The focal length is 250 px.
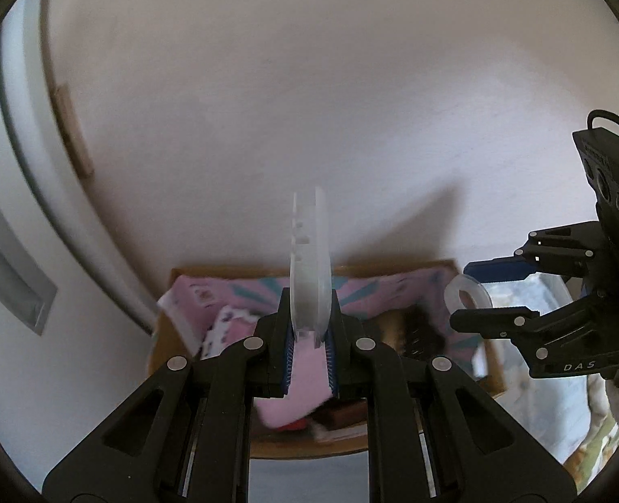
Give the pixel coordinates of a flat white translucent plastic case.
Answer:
(309, 265)

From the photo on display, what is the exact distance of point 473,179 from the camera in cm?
20.6

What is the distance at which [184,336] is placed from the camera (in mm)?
206

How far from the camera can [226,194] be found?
7.34 inches

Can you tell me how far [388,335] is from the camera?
24.7 cm

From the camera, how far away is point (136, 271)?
221mm

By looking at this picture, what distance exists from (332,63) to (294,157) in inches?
2.98

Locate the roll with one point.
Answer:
(467, 295)

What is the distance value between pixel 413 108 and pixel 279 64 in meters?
0.102

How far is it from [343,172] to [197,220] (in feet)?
0.421

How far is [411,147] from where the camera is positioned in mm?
180

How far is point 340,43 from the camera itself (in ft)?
0.386

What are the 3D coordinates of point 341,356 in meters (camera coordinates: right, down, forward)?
(0.010, 0.033, 0.073)

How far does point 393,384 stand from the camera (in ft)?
0.185

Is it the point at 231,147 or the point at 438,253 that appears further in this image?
the point at 438,253

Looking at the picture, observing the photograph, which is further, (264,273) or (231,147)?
(264,273)

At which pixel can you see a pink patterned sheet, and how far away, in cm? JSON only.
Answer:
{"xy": [212, 293], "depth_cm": 22.5}

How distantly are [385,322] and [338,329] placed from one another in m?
0.196

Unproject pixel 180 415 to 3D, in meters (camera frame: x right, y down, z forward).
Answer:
(-0.036, 0.046, 0.051)

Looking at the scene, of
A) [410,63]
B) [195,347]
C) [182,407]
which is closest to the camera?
[182,407]

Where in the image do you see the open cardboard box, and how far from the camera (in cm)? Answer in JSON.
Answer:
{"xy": [196, 277], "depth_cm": 21.5}
